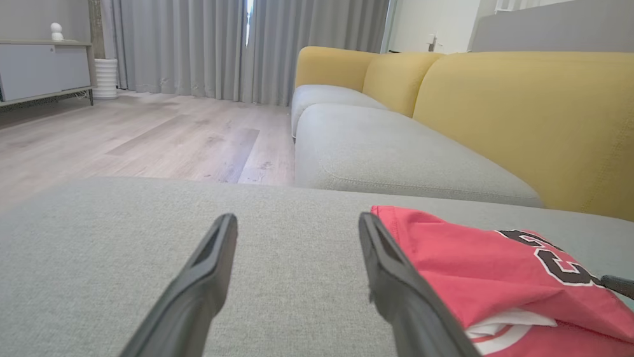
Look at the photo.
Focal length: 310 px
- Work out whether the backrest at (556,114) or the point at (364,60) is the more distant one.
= point at (364,60)
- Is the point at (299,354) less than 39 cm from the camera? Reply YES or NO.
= YES.
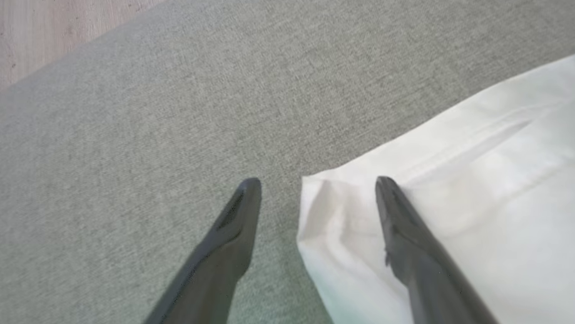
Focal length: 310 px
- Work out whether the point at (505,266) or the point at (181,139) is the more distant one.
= point at (181,139)
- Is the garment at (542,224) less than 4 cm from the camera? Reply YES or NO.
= NO.
